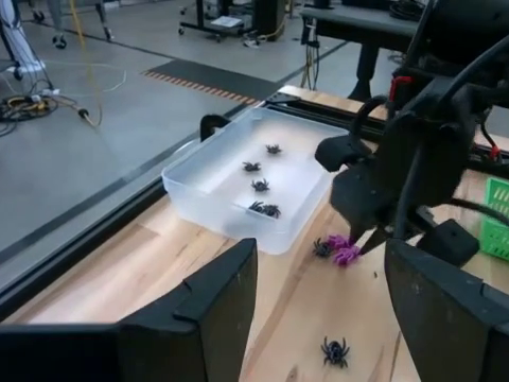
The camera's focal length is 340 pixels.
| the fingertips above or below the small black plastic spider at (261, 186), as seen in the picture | below |
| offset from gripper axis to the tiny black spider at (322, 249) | 2.8 centimetres right and 15.8 centimetres down |
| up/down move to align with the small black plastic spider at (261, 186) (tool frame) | 11.2 centimetres down |
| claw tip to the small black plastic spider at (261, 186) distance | 41.7 centimetres |
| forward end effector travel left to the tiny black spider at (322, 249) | 28.6 centimetres |
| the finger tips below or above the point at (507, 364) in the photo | above |
